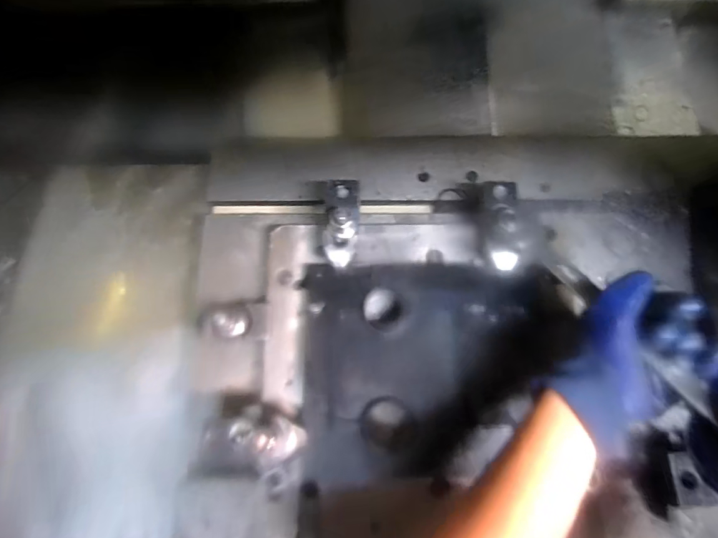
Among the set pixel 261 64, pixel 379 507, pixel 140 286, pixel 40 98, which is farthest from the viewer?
pixel 261 64

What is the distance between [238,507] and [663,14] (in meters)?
1.471

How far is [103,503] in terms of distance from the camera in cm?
52.5

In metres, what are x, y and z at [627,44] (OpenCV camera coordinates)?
(0.716, -0.600, 1.148)

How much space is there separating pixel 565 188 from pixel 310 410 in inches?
15.98

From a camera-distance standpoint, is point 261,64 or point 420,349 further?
point 261,64

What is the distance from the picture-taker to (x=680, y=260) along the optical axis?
0.516m

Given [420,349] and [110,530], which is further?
[110,530]

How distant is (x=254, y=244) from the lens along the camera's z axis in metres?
0.532

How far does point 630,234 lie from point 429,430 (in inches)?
13.68

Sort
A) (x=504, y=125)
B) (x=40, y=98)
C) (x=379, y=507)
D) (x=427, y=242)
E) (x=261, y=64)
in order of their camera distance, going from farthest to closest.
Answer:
(x=261, y=64)
(x=40, y=98)
(x=504, y=125)
(x=427, y=242)
(x=379, y=507)

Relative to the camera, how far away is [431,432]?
17.04 inches

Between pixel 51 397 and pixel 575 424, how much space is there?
60.5 centimetres

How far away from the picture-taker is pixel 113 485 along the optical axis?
529 mm

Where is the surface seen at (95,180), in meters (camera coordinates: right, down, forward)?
(-0.383, -0.129, 0.627)

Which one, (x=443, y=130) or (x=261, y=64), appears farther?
(x=261, y=64)

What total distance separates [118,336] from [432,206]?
434 millimetres

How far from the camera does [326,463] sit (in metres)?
0.430

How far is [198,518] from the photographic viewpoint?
0.456m

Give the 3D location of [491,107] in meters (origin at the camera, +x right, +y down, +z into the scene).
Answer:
(0.271, -0.332, 0.884)

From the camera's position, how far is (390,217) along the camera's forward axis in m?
0.534

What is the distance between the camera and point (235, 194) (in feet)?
1.801

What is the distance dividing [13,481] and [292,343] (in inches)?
16.80
